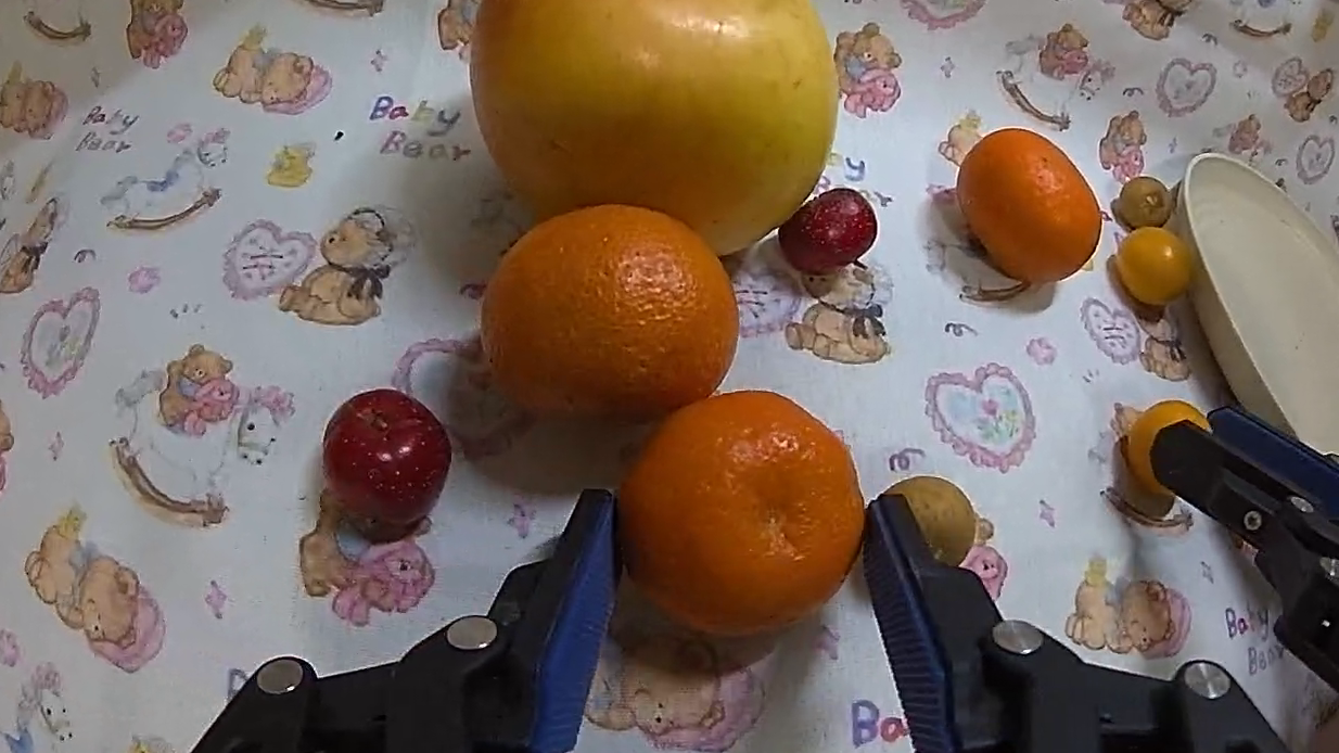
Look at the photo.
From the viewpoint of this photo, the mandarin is 10.4 cm away.
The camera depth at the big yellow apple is 11.9 cm.
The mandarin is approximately 4.2 cm in width.
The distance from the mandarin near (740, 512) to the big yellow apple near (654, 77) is 8.0 cm.
